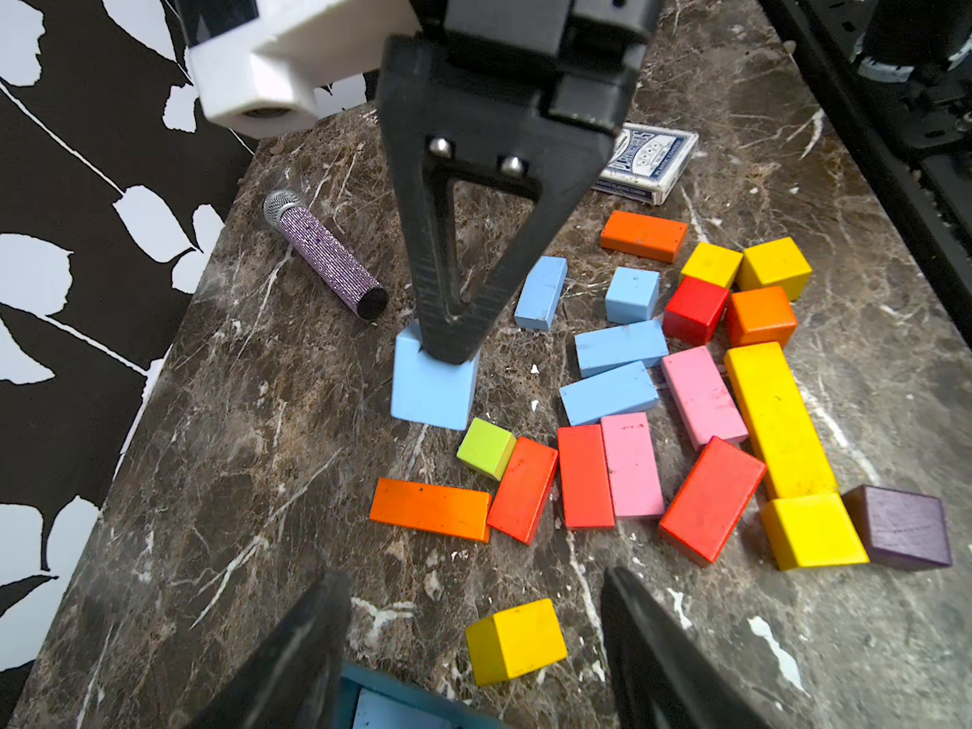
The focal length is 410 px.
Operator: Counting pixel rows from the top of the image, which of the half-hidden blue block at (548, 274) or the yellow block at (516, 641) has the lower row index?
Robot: The half-hidden blue block
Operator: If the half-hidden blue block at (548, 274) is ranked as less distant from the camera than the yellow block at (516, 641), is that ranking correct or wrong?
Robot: Wrong
